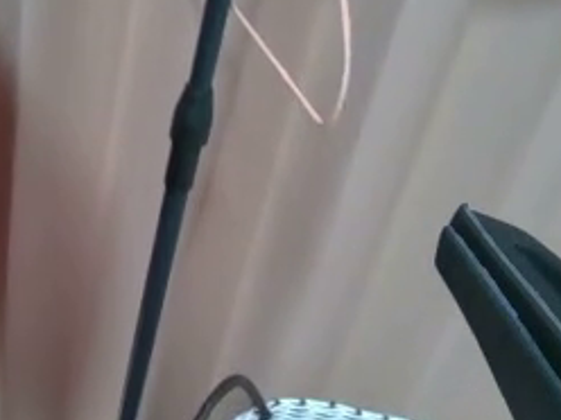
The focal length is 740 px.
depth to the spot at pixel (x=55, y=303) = 0.976 m
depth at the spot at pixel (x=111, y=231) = 0.926 m
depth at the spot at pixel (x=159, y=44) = 0.808 m
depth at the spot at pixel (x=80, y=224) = 0.912 m
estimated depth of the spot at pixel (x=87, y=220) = 0.910 m
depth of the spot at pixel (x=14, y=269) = 0.930 m
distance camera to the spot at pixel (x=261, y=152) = 0.913 m
